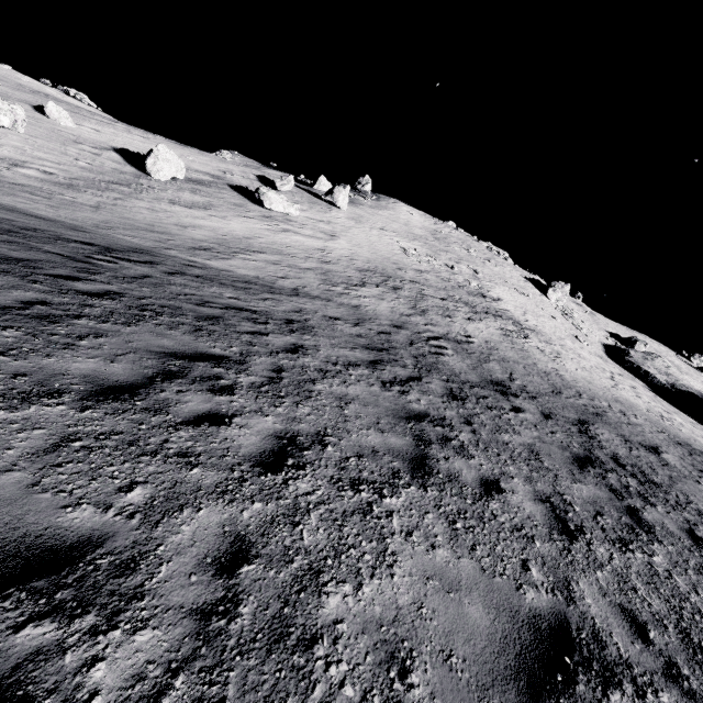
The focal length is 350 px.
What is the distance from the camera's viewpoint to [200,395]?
16.0 ft

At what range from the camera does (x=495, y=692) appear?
8.24 feet

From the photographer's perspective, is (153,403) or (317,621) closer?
(317,621)

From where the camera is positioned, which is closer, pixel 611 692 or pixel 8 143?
pixel 611 692

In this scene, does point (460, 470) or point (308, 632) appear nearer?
point (308, 632)

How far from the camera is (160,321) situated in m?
6.99

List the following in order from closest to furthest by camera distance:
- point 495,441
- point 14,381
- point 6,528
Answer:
point 6,528, point 14,381, point 495,441

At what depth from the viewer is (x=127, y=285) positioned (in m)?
8.48

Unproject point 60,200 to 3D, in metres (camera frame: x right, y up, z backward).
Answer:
(-12.64, 6.57, -15.29)

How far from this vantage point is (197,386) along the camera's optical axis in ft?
16.8

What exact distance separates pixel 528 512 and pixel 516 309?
34025 millimetres

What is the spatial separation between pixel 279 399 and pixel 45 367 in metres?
2.96

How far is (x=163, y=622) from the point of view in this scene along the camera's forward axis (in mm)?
2209

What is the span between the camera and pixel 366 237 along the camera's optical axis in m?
32.9

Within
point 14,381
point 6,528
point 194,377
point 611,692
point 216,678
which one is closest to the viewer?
point 216,678

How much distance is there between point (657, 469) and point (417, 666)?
985 cm

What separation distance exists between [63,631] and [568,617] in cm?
411

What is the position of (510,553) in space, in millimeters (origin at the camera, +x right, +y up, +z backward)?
(1806, -2294, -4000)

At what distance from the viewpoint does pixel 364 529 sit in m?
3.55

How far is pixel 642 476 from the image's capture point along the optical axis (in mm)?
8117

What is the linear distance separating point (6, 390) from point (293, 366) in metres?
4.23

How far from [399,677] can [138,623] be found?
173cm

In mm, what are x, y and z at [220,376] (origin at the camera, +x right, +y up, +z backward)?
(-2111, -397, -5652)
